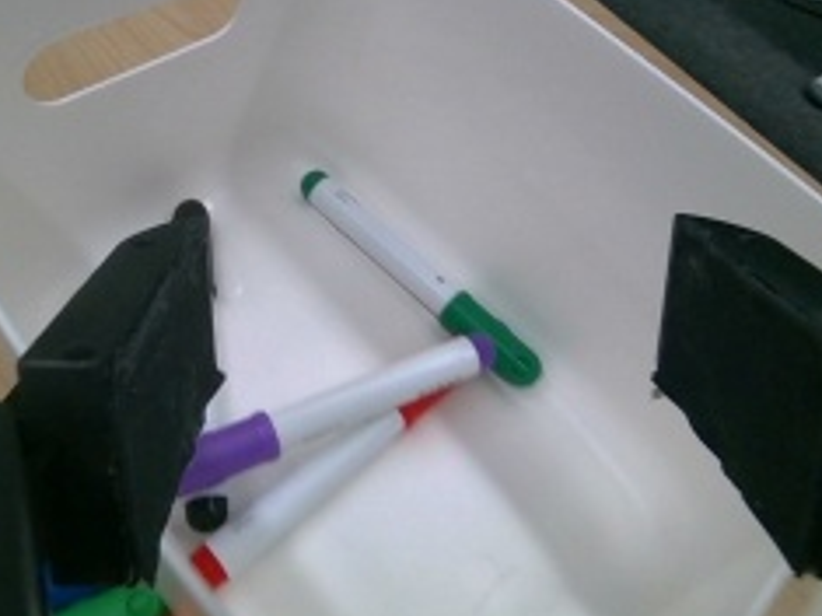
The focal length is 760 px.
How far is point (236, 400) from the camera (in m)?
0.291
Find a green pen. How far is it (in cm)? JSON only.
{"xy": [463, 316], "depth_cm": 31.2}
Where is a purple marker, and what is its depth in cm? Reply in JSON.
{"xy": [243, 446], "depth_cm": 25.4}
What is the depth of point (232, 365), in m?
0.300
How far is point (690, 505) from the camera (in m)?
0.276
